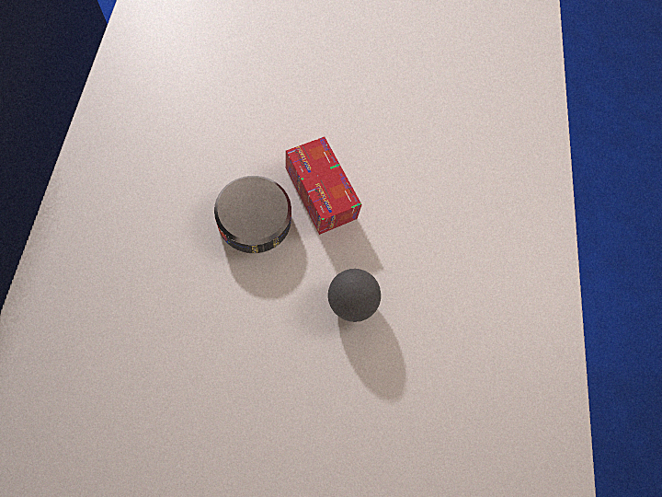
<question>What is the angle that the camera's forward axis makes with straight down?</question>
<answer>~22 degrees</answer>
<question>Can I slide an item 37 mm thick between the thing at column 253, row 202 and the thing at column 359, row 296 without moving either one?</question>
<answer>yep</answer>
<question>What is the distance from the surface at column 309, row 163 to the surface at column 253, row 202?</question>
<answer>~79 mm</answer>
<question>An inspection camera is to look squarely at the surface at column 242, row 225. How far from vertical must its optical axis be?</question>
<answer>~0 degrees</answer>
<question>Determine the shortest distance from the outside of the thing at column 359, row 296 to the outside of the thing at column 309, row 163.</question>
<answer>~59 mm</answer>
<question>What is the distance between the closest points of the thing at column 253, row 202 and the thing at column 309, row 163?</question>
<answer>~19 mm</answer>
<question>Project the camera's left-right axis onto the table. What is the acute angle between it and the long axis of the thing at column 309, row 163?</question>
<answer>~64 degrees</answer>
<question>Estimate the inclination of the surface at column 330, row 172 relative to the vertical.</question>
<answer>~90 degrees</answer>
